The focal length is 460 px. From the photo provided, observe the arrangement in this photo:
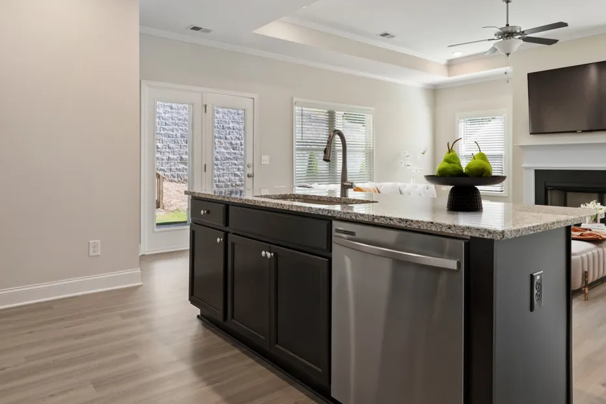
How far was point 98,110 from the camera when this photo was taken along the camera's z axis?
3724 millimetres

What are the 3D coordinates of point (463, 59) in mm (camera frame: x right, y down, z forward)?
(2771, -2499, 7797)

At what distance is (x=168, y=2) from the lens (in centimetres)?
435

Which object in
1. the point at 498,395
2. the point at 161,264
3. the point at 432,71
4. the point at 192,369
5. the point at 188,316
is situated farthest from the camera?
the point at 432,71

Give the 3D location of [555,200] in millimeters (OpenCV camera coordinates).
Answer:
(3733, -54, 6908)

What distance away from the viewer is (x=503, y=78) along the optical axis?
782 cm

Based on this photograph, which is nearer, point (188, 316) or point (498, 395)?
point (498, 395)

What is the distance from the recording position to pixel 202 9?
14.9 feet

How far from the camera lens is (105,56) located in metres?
3.71

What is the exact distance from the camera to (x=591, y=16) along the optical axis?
5.54 metres

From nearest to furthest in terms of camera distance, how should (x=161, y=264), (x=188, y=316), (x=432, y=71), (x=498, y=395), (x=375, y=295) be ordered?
(x=498, y=395)
(x=375, y=295)
(x=188, y=316)
(x=161, y=264)
(x=432, y=71)

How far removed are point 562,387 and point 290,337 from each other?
1179mm

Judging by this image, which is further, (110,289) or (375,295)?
(110,289)

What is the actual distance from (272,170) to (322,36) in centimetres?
198

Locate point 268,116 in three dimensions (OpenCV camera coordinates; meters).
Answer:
(-0.49, -1.22, 6.31)

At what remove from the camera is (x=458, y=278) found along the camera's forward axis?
1.54 meters

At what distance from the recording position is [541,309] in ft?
5.64

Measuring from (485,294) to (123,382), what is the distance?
187 cm

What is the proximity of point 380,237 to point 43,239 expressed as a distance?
2.93 meters

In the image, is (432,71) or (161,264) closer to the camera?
(161,264)

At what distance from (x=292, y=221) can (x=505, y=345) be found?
42.0 inches

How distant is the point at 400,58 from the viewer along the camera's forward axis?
717cm

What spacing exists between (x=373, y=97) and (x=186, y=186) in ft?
12.2
